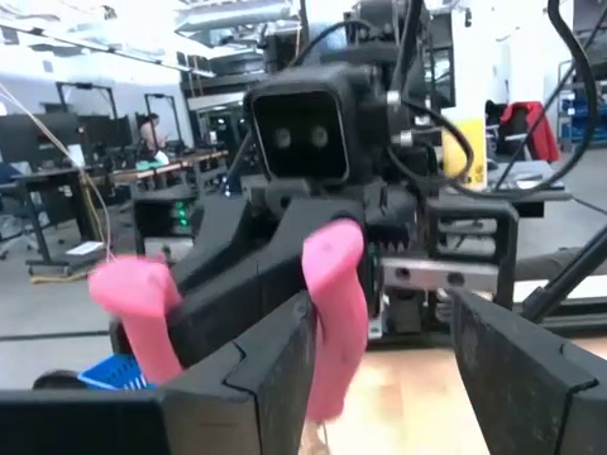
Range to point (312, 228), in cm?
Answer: 14.2
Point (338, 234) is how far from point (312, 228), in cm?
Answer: 3.5
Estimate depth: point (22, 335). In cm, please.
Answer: 281.2
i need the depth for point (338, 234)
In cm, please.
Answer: 10.8
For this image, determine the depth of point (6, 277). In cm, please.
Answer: 415.0
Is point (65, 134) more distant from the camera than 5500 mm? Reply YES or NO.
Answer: NO.
